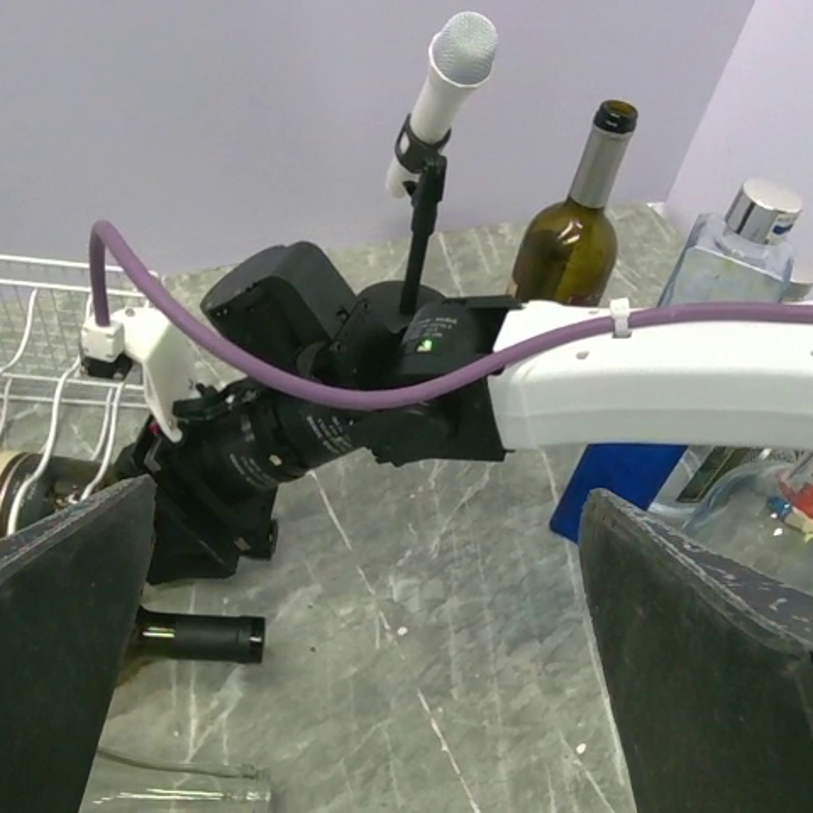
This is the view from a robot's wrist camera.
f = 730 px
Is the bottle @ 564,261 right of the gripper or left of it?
right
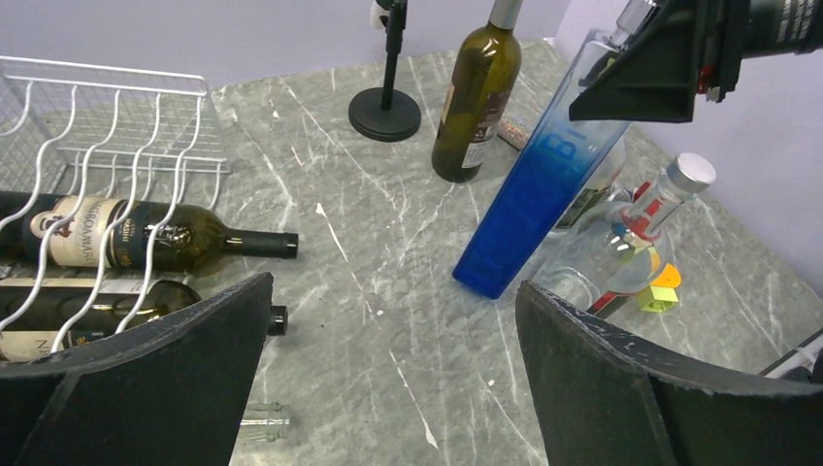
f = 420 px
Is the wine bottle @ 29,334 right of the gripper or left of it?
left
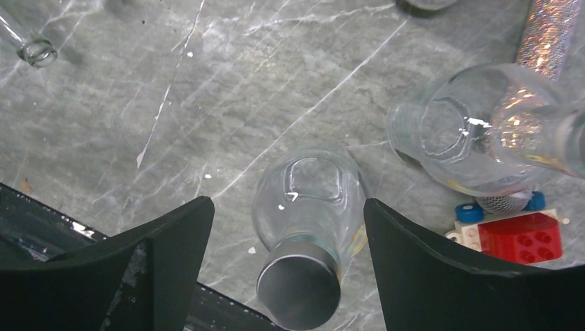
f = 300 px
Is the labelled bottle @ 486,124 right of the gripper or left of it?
right
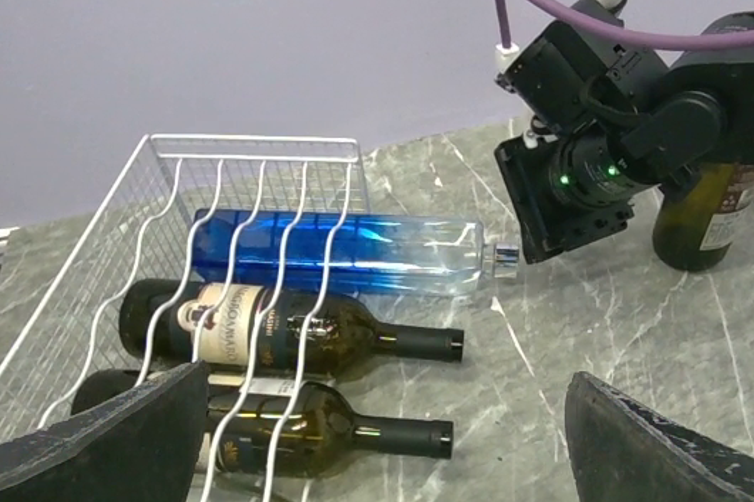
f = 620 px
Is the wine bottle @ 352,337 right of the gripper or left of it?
left
